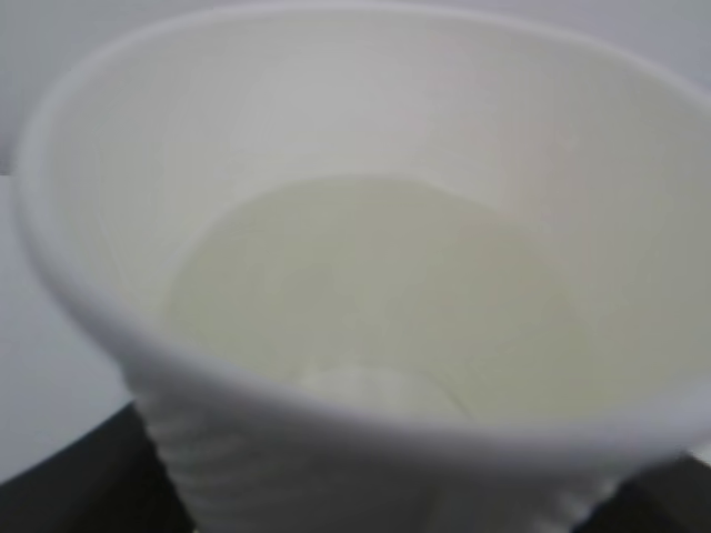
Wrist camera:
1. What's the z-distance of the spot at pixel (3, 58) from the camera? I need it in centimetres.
25.1
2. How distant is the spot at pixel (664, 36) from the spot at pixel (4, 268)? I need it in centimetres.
31.5
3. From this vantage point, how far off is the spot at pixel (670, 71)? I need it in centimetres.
28.6
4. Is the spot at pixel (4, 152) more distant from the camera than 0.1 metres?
yes
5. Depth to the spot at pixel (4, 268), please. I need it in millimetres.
206
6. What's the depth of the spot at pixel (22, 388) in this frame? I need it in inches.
6.5
